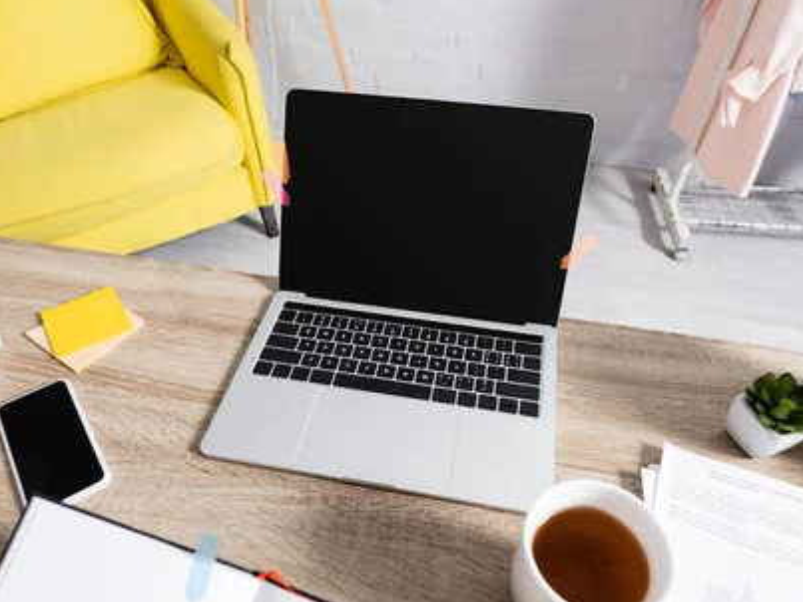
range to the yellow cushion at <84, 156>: 1.361 m
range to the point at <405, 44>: 1.820 m
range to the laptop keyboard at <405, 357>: 0.673 m
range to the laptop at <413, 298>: 0.707 m
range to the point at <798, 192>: 1.887 m
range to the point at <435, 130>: 0.643 m
